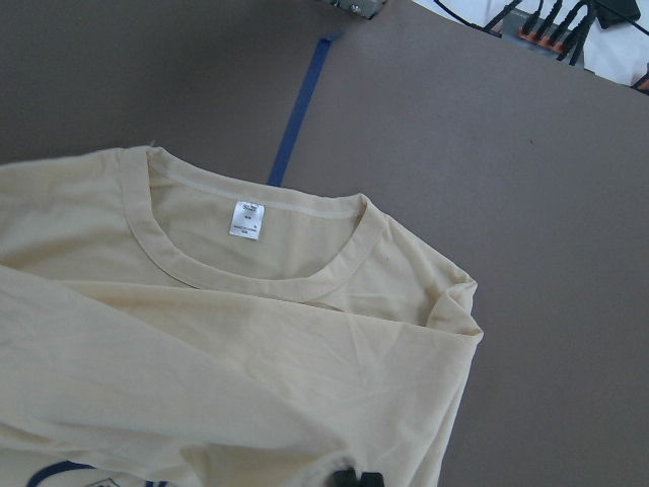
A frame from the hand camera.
Question: how far away is the spot at [374, 402] from the camera in this shot
Answer: ~33.3 cm.

Question: From this vantage point, how far off is the spot at [450, 454]?
Answer: ~33.5 cm.

Question: Estimate the camera's range to the spot at [511, 175].
Answer: ~37.6 cm.

